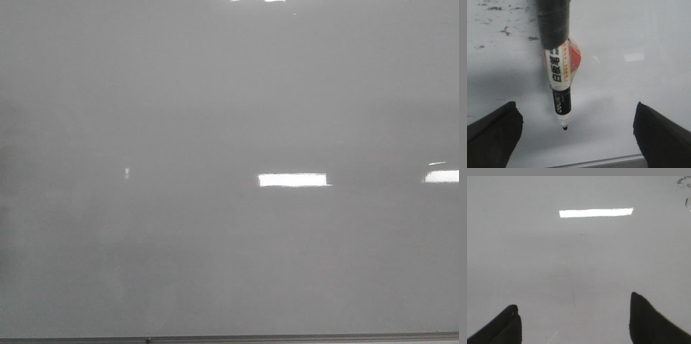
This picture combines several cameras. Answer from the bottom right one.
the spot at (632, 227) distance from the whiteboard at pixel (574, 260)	10.1 cm.
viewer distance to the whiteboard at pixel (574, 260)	33.3 cm.
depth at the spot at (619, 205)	32.7 cm.
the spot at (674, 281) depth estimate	33.5 cm.
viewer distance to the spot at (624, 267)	33.3 cm.
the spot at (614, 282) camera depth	33.5 cm.
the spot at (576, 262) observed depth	33.3 cm.
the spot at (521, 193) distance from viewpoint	32.4 cm.
